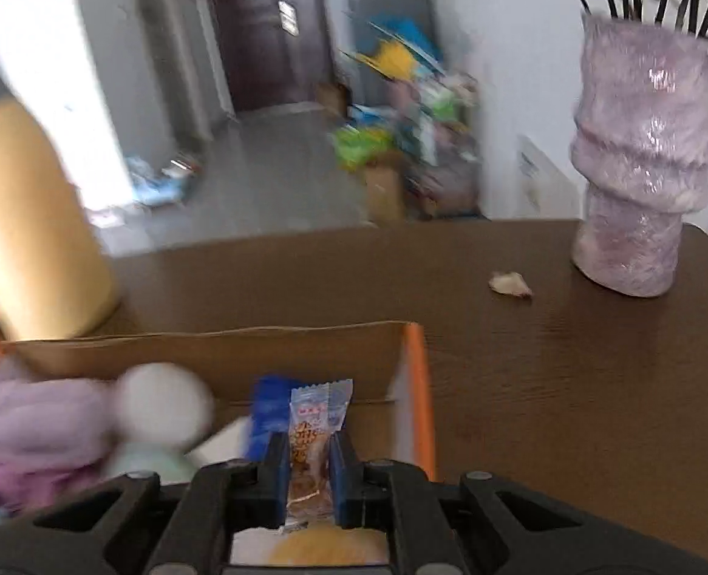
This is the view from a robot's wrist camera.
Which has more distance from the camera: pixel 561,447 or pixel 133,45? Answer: pixel 133,45
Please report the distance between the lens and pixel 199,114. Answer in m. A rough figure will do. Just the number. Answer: 3.7
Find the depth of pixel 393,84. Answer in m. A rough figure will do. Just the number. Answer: 2.4
